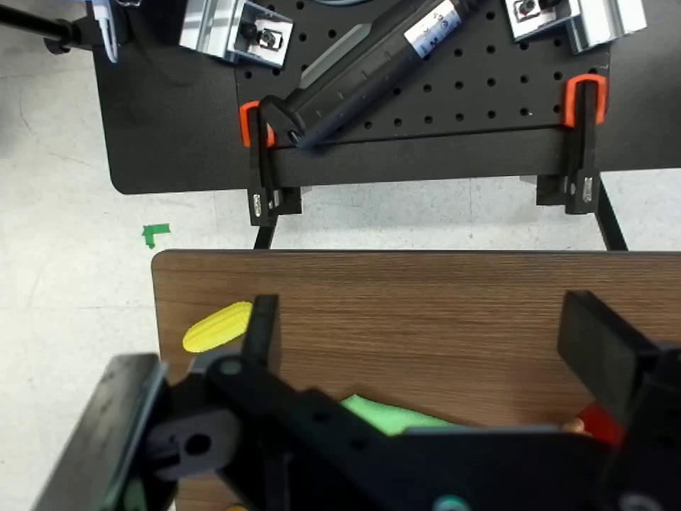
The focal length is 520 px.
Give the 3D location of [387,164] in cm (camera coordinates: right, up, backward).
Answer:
(4.5, 8.7, -49.6)

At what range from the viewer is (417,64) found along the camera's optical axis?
462 mm

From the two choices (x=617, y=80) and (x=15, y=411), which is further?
(x=15, y=411)

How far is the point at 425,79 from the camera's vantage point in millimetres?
473

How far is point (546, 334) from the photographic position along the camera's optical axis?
51.6 centimetres

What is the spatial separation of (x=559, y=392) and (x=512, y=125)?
0.885ft

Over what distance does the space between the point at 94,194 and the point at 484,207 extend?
94.6 centimetres

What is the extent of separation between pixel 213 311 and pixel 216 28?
0.284 meters

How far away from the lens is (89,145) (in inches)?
50.39

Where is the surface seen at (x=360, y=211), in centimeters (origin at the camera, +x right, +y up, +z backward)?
(4.4, 9.8, -116.6)

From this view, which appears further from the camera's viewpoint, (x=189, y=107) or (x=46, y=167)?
(x=46, y=167)

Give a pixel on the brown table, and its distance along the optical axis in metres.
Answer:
(421, 297), 0.526 metres

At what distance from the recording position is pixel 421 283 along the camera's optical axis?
0.522m

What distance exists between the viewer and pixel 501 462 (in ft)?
0.293

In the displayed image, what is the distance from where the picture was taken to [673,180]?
1.064 m

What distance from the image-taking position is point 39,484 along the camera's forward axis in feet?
5.155

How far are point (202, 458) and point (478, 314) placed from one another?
1.445 feet
